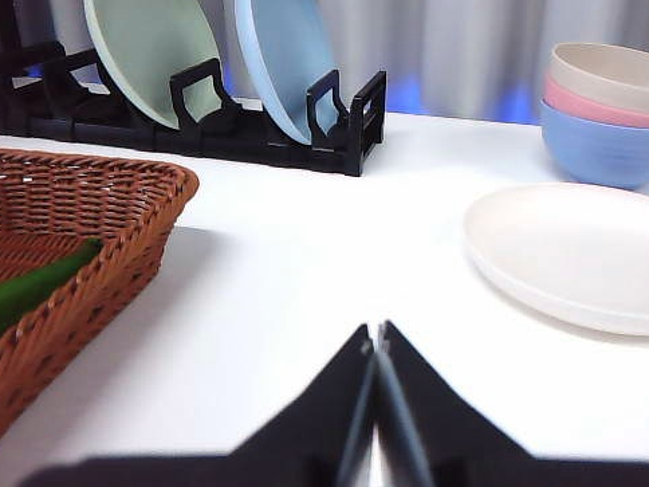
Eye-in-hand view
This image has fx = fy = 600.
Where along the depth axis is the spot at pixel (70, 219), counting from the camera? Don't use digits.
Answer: forty-five centimetres
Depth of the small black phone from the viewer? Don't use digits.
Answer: no small black phone in view
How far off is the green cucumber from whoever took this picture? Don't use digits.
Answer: thirty-three centimetres
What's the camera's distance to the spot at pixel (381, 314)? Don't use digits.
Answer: thirty-nine centimetres
